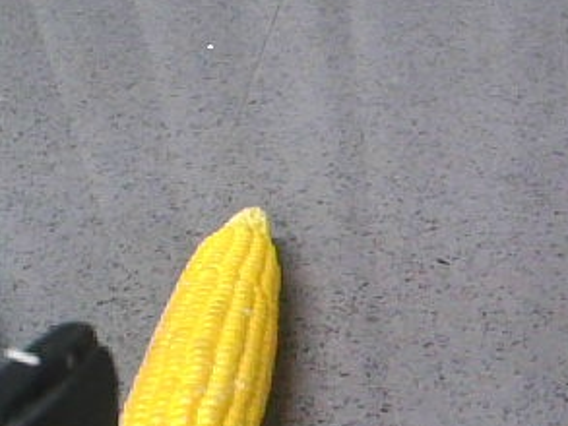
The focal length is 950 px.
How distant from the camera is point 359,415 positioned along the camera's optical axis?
38.0 cm

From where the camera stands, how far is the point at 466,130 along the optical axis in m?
0.53

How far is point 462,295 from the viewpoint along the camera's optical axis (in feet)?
1.39

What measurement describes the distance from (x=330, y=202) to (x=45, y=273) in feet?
0.46

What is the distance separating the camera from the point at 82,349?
0.363ft

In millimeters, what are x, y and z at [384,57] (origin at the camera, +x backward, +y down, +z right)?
(-603, -100, 64)

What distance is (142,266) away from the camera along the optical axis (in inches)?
18.56

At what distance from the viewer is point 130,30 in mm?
677

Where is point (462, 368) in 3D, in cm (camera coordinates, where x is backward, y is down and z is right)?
(-38.9, 6.3, 7.2)

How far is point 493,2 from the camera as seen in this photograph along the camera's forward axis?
2.121 ft

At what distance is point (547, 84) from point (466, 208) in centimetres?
12.8

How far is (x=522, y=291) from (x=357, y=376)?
0.276 ft

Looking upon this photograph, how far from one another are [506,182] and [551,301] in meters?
0.09

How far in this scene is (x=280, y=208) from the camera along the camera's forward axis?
49.3 cm

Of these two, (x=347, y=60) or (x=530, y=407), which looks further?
(x=347, y=60)

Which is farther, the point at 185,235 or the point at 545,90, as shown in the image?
the point at 545,90

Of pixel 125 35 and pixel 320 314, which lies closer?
pixel 320 314

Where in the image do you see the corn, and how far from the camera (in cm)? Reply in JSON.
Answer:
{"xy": [198, 407], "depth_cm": 33.1}
